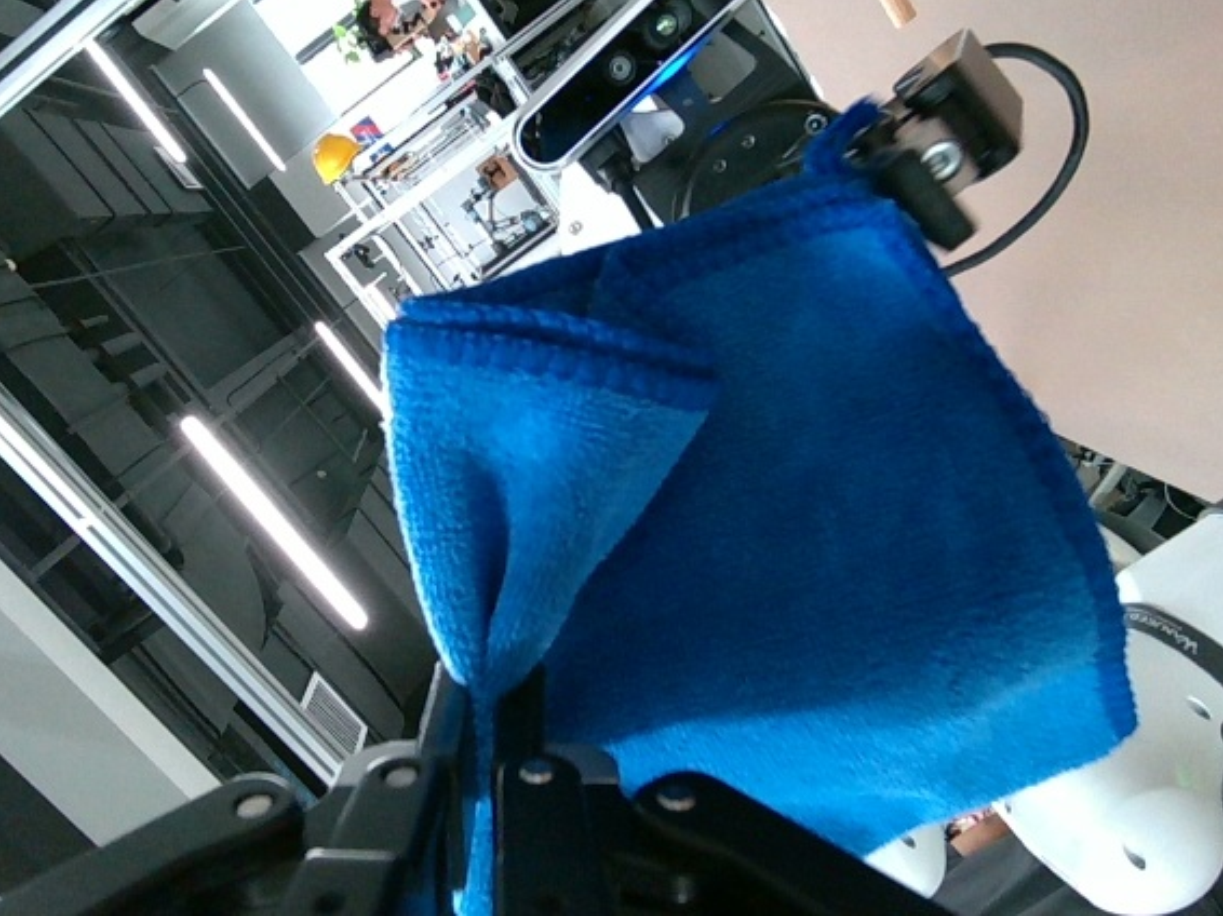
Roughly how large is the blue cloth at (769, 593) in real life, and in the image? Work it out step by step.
Actual size ≈ 12.7 cm
Edge pixels: (617, 244), (879, 844)
Size in the image = √((879 − 617)² + (844 − 244)²) = 655 px
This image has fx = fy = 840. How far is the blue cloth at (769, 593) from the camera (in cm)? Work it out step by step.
Depth = focal length × actual size ÷ size in the image = 840 × 12.7 ÷ 655 = 16.3 cm
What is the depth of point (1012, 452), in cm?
15.3
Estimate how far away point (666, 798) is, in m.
0.11
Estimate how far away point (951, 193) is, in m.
0.19
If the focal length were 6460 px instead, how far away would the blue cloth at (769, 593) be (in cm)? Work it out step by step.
Depth = focal length × actual size ÷ size in the image = 6460 × 12.7 ÷ 655 = 125.3 cm
